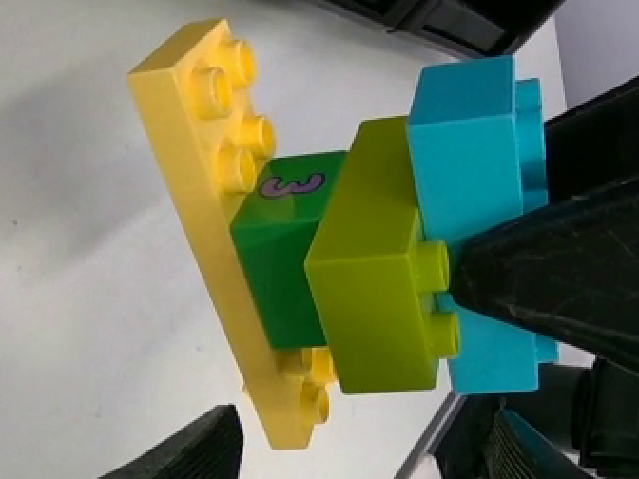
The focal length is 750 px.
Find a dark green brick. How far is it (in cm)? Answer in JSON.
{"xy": [282, 270], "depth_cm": 14.2}
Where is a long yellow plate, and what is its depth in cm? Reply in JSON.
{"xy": [227, 196], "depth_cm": 14.0}
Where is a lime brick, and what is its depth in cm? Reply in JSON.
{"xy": [385, 263], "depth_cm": 12.3}
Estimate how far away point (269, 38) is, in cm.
31.8
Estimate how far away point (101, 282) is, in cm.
25.5
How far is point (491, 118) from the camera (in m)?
0.121
